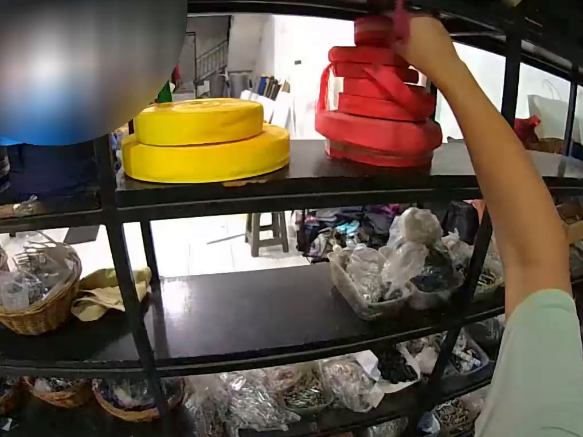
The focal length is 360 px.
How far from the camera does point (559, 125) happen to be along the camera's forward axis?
118.7 cm

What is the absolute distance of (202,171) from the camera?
39.6 centimetres

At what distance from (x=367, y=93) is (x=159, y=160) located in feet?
0.993

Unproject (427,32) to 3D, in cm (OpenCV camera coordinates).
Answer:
(17.2, -23.4, 37.6)

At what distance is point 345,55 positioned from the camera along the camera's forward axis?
49.3cm

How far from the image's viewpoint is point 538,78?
4.202 feet

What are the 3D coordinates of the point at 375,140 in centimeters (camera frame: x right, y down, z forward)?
(11.5, -10.6, 46.6)

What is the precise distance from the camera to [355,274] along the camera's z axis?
2.070 feet

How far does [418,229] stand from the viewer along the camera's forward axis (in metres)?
0.615

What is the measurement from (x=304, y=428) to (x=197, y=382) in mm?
259

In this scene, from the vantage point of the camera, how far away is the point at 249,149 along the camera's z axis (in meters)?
0.409

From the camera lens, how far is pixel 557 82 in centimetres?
129.9

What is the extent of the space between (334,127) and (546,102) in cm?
133.7

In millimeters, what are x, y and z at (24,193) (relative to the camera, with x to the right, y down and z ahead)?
(-326, -35, 342)

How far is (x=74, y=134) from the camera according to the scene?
0.347m
